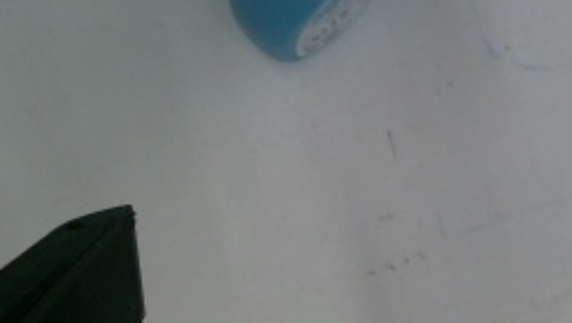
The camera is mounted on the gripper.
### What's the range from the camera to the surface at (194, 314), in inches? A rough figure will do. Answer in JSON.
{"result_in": 11}

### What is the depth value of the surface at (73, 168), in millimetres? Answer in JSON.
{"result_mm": 275}

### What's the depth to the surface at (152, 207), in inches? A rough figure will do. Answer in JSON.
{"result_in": 11}

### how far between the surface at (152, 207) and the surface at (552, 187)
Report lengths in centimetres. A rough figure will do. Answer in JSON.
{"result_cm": 22}

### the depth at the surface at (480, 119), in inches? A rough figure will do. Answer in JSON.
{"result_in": 11}

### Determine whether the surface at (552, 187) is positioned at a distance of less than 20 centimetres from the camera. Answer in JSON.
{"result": false}

